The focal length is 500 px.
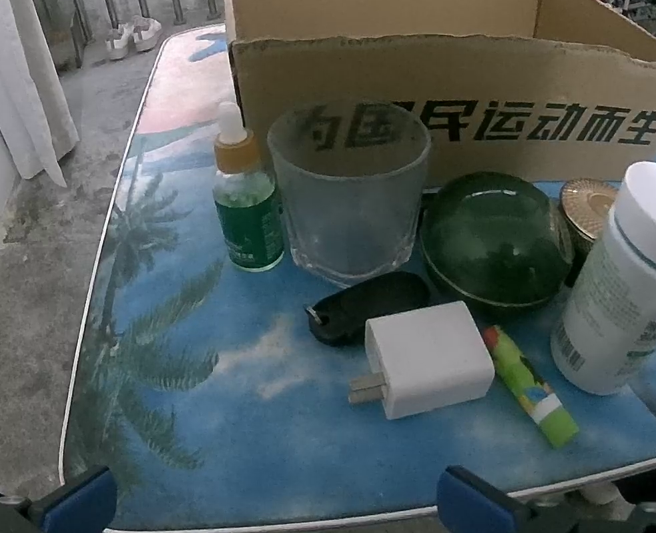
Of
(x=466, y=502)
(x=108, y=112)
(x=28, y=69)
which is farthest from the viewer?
(x=108, y=112)

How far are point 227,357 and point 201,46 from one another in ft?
1.417

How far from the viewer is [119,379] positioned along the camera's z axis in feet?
0.788

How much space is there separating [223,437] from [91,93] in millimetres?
1789

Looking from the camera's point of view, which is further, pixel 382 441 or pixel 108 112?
pixel 108 112

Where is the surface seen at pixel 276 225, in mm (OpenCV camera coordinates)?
(-28, -23, 274)

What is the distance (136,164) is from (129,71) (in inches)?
64.94

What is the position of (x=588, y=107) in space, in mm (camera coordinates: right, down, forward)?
(172, -112, 288)

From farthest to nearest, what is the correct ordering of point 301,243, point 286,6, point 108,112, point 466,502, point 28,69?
point 108,112
point 28,69
point 286,6
point 301,243
point 466,502

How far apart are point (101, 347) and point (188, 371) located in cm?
5.7

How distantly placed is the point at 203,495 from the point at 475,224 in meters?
0.181

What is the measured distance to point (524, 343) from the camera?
251 mm

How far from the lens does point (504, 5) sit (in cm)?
43.9

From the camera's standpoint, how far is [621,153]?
32.3cm

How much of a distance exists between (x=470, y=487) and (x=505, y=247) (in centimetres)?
14.7

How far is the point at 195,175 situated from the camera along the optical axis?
356mm

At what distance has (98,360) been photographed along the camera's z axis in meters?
0.249

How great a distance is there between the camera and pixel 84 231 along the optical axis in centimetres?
108.9

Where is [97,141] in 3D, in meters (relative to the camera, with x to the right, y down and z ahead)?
(-0.679, -0.407, 1.372)

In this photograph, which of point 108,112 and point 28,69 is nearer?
point 28,69

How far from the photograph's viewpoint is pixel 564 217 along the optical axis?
252 millimetres

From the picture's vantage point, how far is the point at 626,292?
18.4 cm

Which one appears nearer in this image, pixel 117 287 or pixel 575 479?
pixel 575 479
